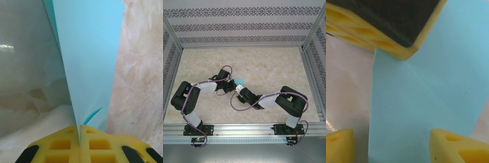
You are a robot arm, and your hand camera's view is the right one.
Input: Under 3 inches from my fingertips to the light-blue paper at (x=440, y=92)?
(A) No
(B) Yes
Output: (B) Yes
